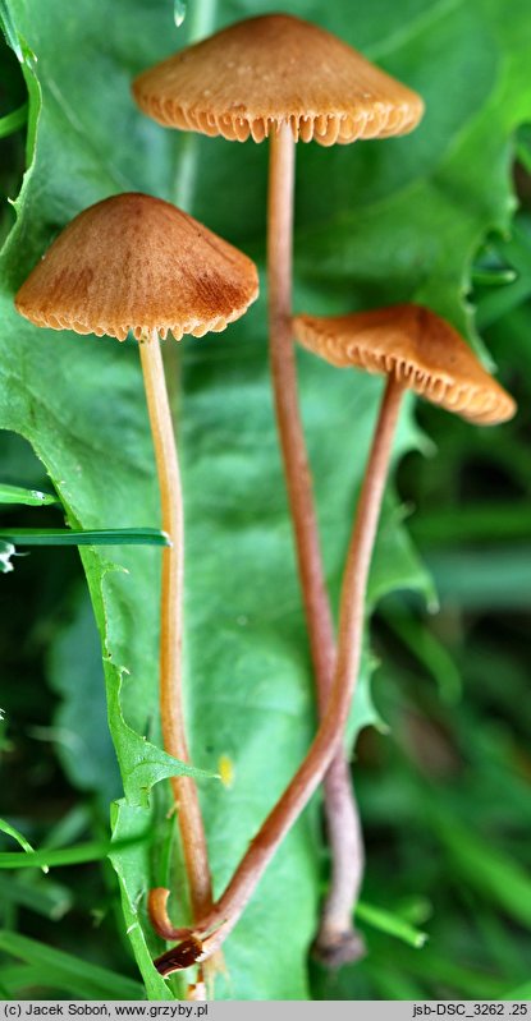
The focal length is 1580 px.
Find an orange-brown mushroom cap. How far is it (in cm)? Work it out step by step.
Pixel: (277, 86)
Edges: (138, 78), (420, 99)
Size in pixels = sqrt((420 - 138)**2 + (99 - 78)**2) = 283 px
Real size ~ 1.8 cm
Depth = focal length * real size / size in pixels = 1580 * 1.8 / 283 = 10.0 cm
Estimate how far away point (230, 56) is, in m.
0.100
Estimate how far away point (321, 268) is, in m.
0.119
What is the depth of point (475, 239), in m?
0.116
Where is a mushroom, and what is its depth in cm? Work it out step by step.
Pixel: (287, 110)
Edges: (268, 14), (344, 960)
Size in pixels = sqrt((344 - 268)**2 + (960 - 14)**2) = 949 px
Real size ~ 6.1 cm
Depth = focal length * real size / size in pixels = 1580 * 6.1 / 949 = 10.2 cm
